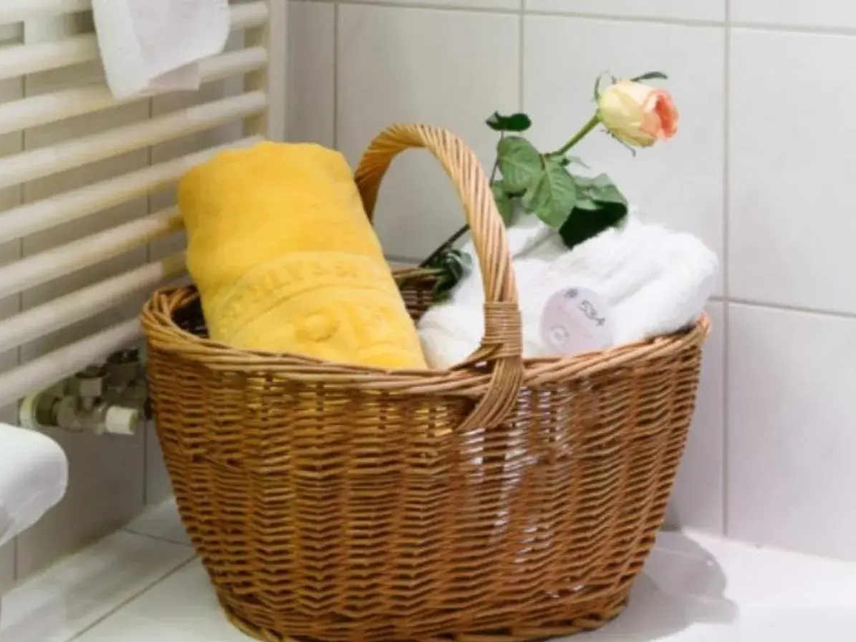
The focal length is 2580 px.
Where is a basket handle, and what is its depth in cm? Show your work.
Position in the image: (486, 249)
Edge pixels: (417, 124), (513, 406)
Span in the image = √((513 − 417)² + (406 − 124)²) = 298 px
Real span ≈ 20.9 cm
Distance from the camera = focal length × real span / span in the image = 2580 × 20.9 / 298 = 180.9 cm
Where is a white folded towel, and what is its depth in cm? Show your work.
Position in the image: (599, 265)
Edge pixels: (420, 321), (716, 259)
Span in the image = √((716 − 420)² + (321 − 259)²) = 302 px
Real span ≈ 23.0 cm
Distance from the camera = focal length × real span / span in the image = 2580 × 23.0 / 302 = 196.5 cm
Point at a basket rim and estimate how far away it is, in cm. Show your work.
Position in the image: (393, 379)
Edge pixels: (149, 342), (696, 346)
Span in the image = √((696 − 149)² + (346 − 342)²) = 547 px
Real span ≈ 39.0 cm
Distance from the camera = focal length × real span / span in the image = 2580 × 39.0 / 547 = 183.9 cm
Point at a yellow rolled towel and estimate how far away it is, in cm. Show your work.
Position in the image: (293, 258)
Edge pixels: (201, 164), (395, 366)
Span in the image = √((395 − 201)² + (366 − 164)²) = 280 px
Real span ≈ 20.9 cm
Distance from the camera = focal length × real span / span in the image = 2580 × 20.9 / 280 = 192.6 cm
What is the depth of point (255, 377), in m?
1.85
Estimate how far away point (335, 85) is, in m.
2.28
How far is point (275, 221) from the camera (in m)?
1.93
